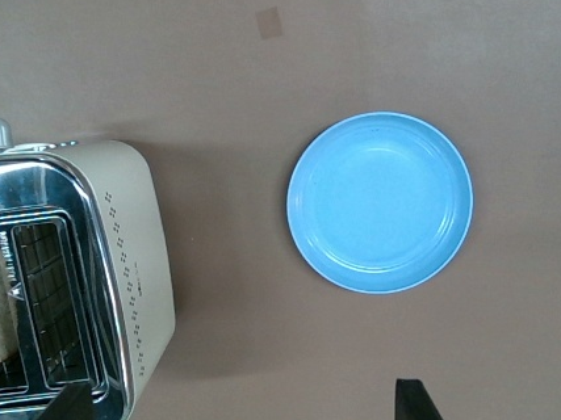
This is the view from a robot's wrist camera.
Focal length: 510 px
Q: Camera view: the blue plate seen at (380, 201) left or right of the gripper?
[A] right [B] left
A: A
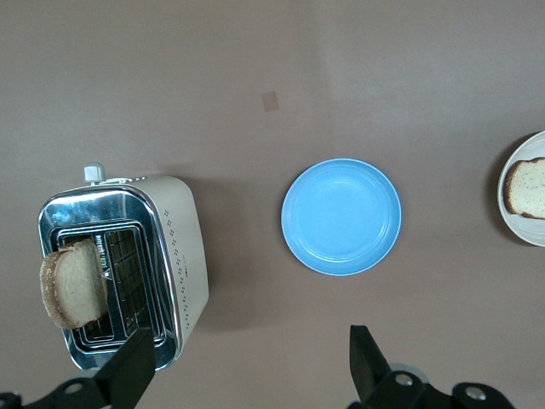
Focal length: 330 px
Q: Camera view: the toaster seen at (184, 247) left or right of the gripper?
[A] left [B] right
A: A
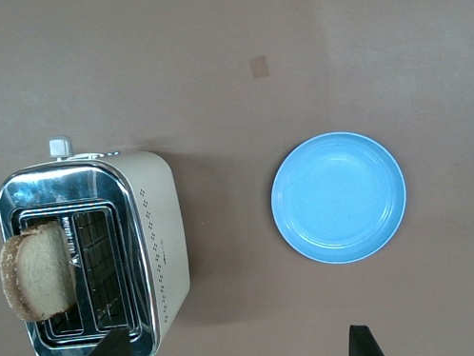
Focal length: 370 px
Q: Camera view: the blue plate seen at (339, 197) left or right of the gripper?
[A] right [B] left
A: A
